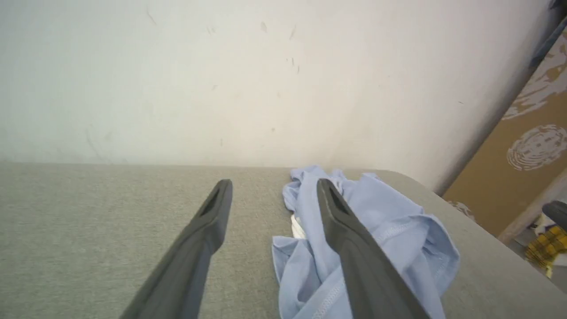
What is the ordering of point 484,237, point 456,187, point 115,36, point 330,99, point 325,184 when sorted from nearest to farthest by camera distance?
1. point 325,184
2. point 115,36
3. point 484,237
4. point 330,99
5. point 456,187

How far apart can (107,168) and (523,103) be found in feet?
3.89

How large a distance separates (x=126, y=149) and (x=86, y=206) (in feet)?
0.82

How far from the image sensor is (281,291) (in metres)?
0.20

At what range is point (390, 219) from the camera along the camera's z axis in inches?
9.46

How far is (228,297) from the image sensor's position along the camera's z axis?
7.77 inches

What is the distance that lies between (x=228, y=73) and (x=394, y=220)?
400 mm

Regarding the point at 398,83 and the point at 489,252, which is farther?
the point at 398,83

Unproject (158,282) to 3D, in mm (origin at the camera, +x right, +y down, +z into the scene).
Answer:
(-33, 34, 57)

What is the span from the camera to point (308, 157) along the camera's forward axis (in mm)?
641

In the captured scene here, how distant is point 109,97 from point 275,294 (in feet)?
1.48

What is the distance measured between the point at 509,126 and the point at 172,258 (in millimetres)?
1071

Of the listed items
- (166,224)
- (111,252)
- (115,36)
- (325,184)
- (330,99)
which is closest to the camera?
(325,184)

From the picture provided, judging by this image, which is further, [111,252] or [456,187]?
[456,187]

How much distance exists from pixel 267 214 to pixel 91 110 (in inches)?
15.62

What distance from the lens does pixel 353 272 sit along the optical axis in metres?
0.07

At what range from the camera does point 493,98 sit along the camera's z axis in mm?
788

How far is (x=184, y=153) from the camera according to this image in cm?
51.4

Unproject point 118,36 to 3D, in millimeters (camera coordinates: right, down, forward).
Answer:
(-282, -204, 363)

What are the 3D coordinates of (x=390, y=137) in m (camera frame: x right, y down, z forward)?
(0.357, -0.056, 0.710)

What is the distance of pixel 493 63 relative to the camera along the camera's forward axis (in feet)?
2.27

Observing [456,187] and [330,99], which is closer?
[330,99]

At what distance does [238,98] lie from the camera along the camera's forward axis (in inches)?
19.17
